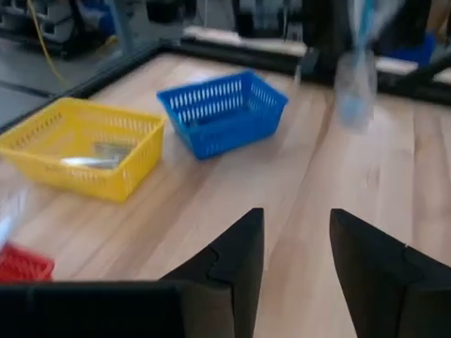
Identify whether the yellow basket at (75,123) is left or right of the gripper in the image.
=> left
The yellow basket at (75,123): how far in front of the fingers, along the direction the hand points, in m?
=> 0.308m
